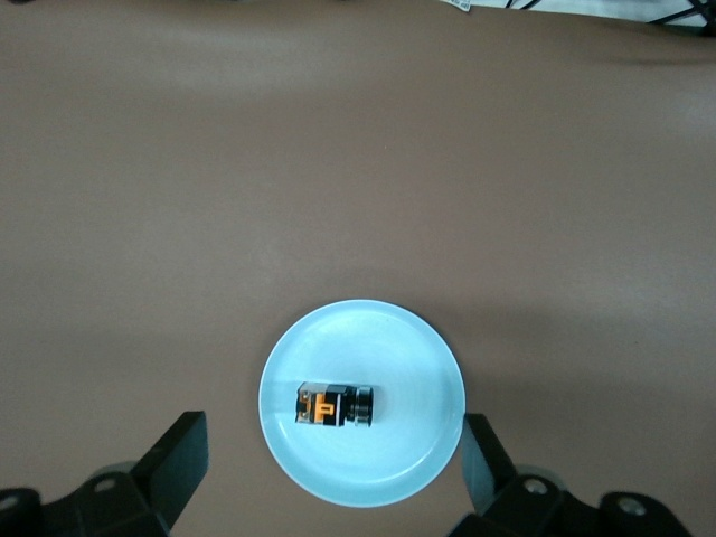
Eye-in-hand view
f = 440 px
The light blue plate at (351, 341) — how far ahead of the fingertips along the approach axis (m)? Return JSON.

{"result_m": 0.241}

